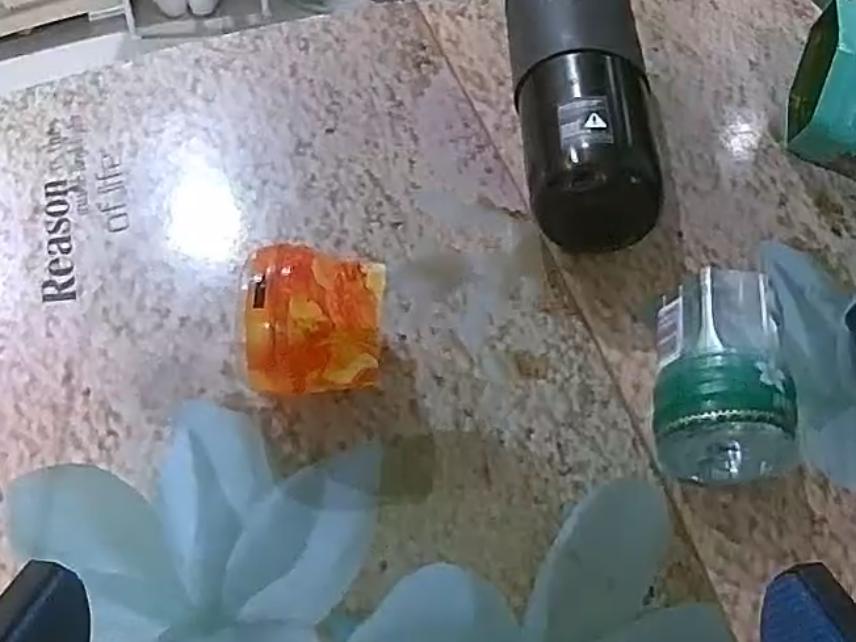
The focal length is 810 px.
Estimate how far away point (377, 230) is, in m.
0.414
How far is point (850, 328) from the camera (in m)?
0.378
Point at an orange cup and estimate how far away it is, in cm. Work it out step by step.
Position in the image: (311, 313)
Opposite edges: (313, 250), (313, 393)
Apparent size = 393 - 250 = 143 px
Physical size ≈ 5.8 cm
Depth = focal length · physical size / apparent size = 810 · 5.8 / 143 = 32.9 cm
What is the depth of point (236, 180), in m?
0.427
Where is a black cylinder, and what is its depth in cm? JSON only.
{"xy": [596, 188], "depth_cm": 36.4}
